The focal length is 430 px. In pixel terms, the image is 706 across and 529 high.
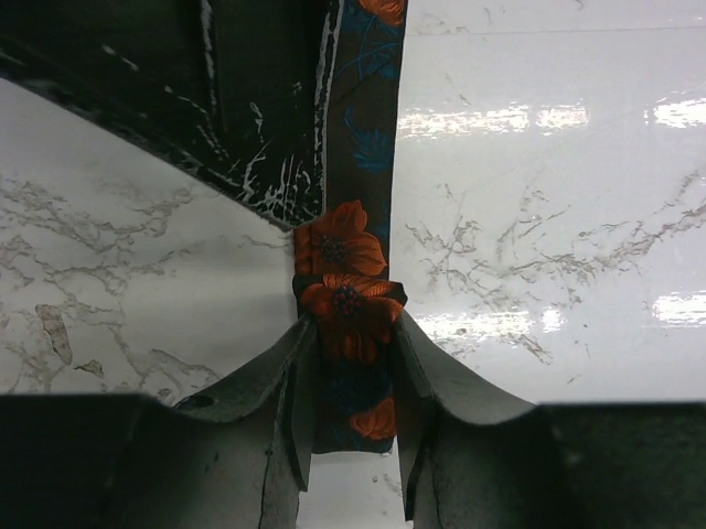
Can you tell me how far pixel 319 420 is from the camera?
0.155 metres

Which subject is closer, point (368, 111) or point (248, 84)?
point (248, 84)

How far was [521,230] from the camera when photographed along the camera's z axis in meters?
0.183

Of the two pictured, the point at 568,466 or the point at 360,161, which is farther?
the point at 360,161

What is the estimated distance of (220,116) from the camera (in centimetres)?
8.2

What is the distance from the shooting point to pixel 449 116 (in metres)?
0.178

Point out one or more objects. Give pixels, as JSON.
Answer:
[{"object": "tie", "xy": [370, 132]}]

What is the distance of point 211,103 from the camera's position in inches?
3.14

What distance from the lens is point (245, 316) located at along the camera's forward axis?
181mm

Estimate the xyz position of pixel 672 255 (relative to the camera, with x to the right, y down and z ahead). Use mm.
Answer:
(137, -5, 187)

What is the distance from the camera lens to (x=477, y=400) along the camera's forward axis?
2.98 inches

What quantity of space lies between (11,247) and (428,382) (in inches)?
7.10

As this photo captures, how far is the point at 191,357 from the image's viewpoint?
18.1 centimetres

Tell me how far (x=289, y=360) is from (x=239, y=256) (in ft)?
0.294

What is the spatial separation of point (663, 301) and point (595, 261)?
1.45 inches

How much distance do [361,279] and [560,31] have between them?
138mm

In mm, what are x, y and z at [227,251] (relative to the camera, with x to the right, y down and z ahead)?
(-54, -6, 178)

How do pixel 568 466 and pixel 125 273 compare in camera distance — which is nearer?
pixel 568 466
